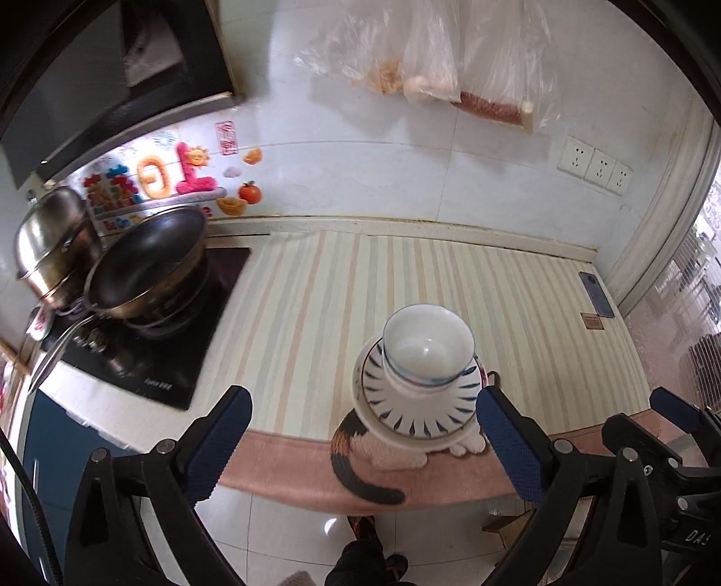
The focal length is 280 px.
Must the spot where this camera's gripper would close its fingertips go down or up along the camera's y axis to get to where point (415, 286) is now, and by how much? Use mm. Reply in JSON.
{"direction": "up", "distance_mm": 74}

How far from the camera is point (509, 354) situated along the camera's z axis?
0.433 m

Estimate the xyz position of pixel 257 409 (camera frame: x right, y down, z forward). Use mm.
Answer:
(-154, 151, 366)

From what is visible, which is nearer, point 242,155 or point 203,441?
point 203,441

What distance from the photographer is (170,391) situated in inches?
14.32

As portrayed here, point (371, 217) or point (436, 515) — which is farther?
point (436, 515)

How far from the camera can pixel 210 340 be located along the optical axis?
1.431ft

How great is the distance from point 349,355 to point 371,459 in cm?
16.6

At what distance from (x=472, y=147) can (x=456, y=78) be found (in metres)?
0.195

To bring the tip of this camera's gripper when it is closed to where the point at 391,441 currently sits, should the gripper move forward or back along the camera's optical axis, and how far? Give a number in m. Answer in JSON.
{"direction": "forward", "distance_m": 0.182}

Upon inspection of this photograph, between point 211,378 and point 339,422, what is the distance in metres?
0.222

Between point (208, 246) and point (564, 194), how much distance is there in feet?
2.900

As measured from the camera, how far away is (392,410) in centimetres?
33.7

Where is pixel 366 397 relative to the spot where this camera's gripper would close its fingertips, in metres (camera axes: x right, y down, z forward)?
(0.006, 0.083, 0.213)

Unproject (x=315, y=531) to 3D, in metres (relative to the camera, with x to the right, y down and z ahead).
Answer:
(-0.173, 0.842, 0.764)

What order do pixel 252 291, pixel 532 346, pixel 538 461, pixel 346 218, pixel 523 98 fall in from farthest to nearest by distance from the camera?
pixel 346 218 > pixel 252 291 > pixel 532 346 > pixel 523 98 > pixel 538 461

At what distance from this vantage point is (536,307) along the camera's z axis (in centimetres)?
50.2

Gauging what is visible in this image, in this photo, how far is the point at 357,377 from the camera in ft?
1.207

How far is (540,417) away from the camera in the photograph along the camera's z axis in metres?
0.356

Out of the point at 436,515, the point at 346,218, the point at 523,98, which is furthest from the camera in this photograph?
the point at 436,515

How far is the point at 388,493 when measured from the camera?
29.6cm

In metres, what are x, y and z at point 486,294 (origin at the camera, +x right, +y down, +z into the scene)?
(0.256, -0.025, 0.522)

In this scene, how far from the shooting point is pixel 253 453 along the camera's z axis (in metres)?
0.322

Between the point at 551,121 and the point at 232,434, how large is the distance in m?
0.607

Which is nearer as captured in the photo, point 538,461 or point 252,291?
point 538,461

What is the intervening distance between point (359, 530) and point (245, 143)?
48.48 inches

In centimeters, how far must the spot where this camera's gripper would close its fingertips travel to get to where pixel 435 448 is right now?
24.9
